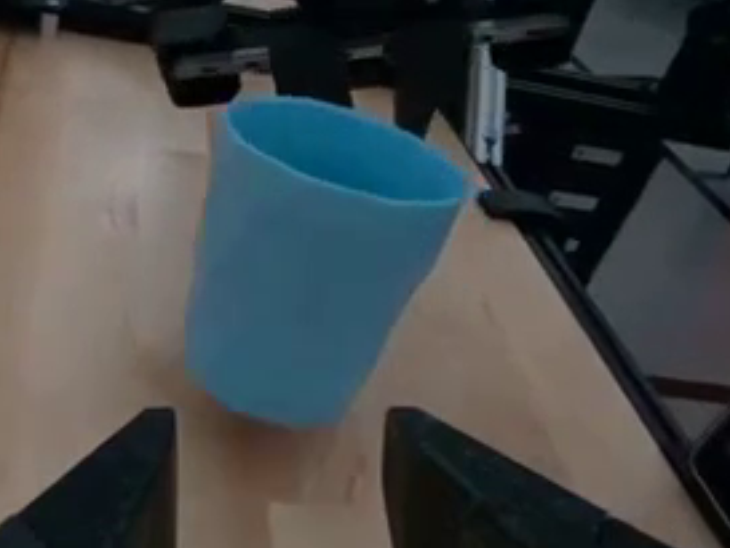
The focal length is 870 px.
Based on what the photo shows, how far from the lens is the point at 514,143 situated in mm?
767

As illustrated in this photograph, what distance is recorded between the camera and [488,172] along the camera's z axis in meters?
0.637

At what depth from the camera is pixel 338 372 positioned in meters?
0.329

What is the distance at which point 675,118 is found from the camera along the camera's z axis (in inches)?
31.96

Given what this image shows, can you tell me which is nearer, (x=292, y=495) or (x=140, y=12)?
(x=292, y=495)

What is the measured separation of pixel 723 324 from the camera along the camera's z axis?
2.581 metres

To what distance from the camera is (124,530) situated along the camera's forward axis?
0.069 metres

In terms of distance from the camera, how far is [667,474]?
0.414 metres

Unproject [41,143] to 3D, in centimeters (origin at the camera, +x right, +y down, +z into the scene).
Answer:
(-18.9, -7.7, 48.5)

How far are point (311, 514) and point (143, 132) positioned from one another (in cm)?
30.1

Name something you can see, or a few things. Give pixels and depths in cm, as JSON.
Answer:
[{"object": "blue mug", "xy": [306, 252], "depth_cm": 29.0}]

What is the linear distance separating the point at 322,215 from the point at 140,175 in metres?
0.238

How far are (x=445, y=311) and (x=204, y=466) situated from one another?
186mm

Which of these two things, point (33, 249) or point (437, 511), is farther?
point (33, 249)

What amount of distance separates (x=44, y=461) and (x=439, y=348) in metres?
0.209

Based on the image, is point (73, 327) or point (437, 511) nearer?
point (437, 511)

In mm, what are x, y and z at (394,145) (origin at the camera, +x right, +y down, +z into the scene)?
(10, -50, 351)

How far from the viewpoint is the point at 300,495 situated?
1.075 ft
